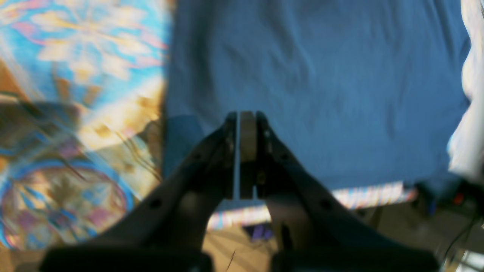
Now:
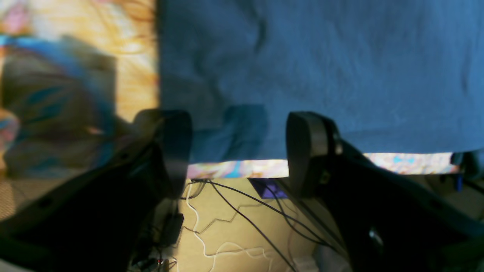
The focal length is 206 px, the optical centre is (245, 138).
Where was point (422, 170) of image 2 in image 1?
[377, 202]
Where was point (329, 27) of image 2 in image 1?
[280, 117]
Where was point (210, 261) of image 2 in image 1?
out of view
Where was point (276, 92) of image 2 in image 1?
hidden
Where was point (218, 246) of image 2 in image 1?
out of view
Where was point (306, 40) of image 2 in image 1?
hidden
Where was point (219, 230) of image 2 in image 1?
out of view
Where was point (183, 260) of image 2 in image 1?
out of view
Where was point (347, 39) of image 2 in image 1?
[293, 122]
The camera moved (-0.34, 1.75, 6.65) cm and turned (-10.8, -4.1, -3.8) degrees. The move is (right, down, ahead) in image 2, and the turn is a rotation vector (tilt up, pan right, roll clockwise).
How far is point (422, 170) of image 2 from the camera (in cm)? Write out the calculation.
Match in image 1: (377, 202)
Lens distortion: small
With the camera's turn undone = (377, 202) rotated by (10.8, 4.1, 3.8) degrees = (389, 172)
Parallax in x = 389 − 422 = -33 px
Pixels from centre = 389 − 245 = 144 px
Depth = (focal length × move right − pixels from centre × move ahead) ÷ parallax = (206 × (-0.34) − 144 × 6.65) ÷ (-33) = (-70.04 − 957.6) ÷ (-33) = -1027.64 ÷ (-33) = 31.1 cm
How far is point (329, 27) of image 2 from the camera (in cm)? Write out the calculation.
Match in image 1: (280, 117)
Lens distortion: small
With the camera's turn undone = (280, 117) rotated by (10.8, 4.1, 3.8) degrees = (300, 79)
Parallax in y = 79 − 27 = 52 px
Pixels from centre = 79 − 138 = -59 px
Depth = (focal length × move down − pixels from centre × move ahead) ÷ parallax = (206 × 1.75 − (-59) × 6.65) ÷ 52 = (360.5 − (-392.35)) ÷ 52 = 752.85 ÷ 52 = 14.5 cm
